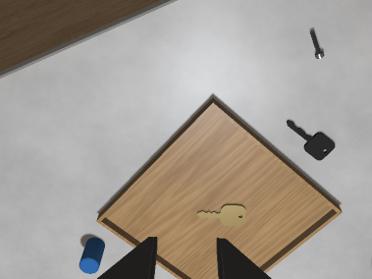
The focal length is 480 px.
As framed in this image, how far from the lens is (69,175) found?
48.1cm

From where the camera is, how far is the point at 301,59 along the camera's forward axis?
42.2 centimetres

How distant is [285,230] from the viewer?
19.63 inches

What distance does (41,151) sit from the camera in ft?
1.54

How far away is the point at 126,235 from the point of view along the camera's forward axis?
1.646 feet

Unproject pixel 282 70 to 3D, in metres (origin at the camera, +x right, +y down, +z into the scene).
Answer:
(0.085, -0.061, 0.427)

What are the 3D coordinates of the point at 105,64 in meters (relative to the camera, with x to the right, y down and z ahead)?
(-0.072, -0.067, 0.429)

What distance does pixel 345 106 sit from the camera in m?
0.44

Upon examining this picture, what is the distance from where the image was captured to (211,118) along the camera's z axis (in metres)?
0.45

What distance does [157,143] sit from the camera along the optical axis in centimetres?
46.3

